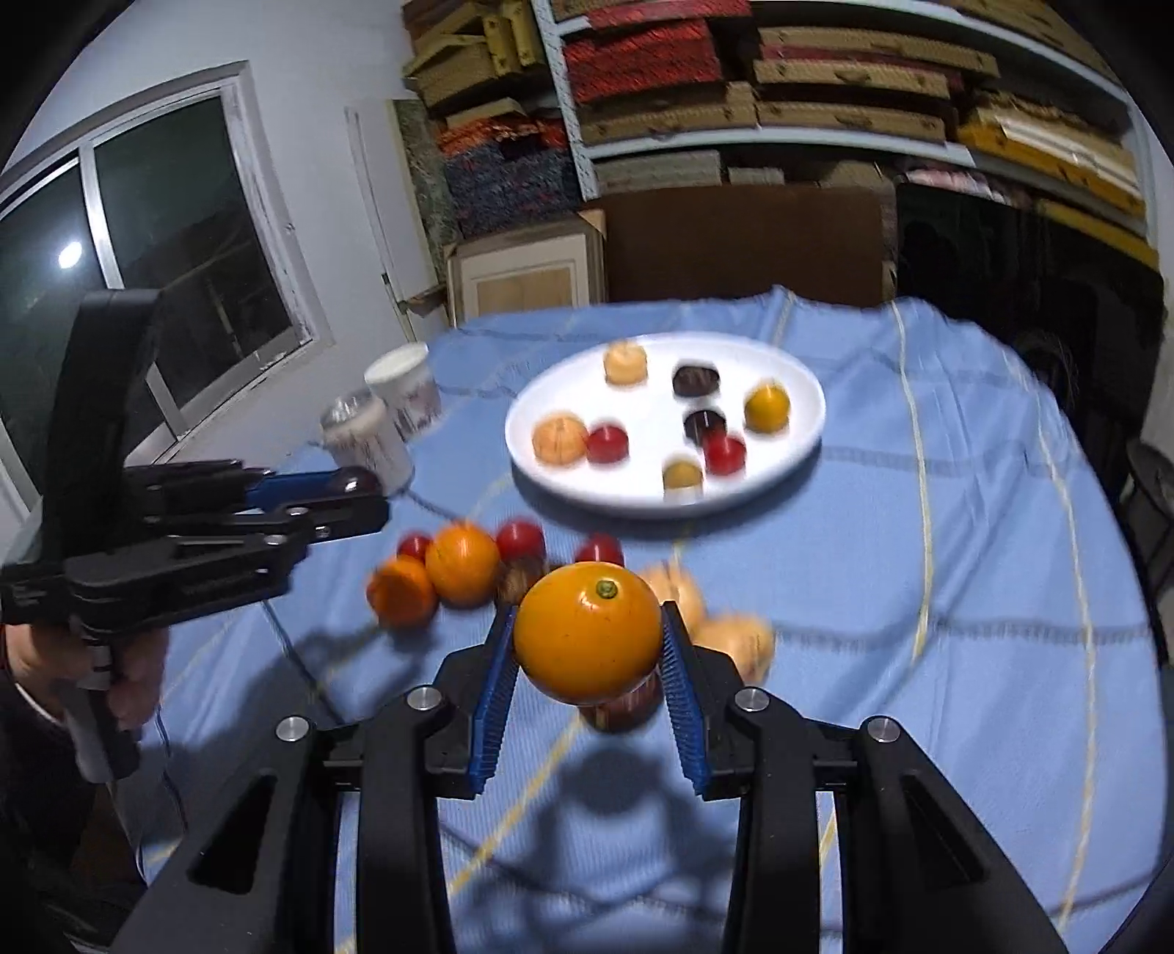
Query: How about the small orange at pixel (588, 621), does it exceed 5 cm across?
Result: no
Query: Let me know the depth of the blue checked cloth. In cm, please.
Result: 19.4 cm
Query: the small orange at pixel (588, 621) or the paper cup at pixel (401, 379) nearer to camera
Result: the small orange
